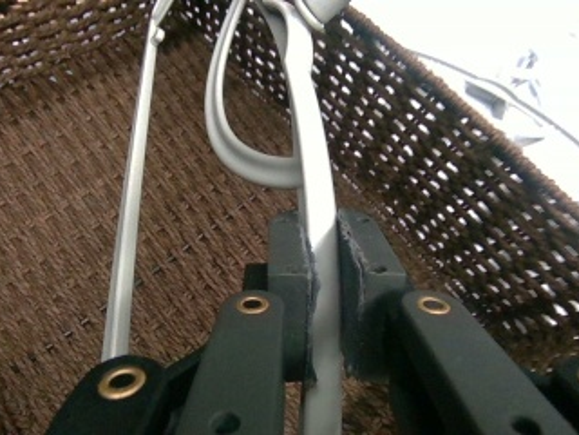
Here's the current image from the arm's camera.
Farther one, the point at (552, 327) or the point at (18, 38)?
1: the point at (18, 38) 2: the point at (552, 327)
1
Assess if the point at (529, 272) is at a larger distance from the camera than the point at (480, 330).
1: No 2: Yes
2
Find the depth of the point at (393, 28).
1: 0.14 meters 2: 0.28 meters 3: 0.20 meters 4: 0.40 meters
4
What distance separates the point at (154, 310) from the camera?
1: 0.38 meters 2: 0.24 meters
2
Tell me how far into the scene the point at (250, 316) sits, measured from the camera.
1: 0.03 meters 2: 0.07 meters 3: 0.05 meters
2
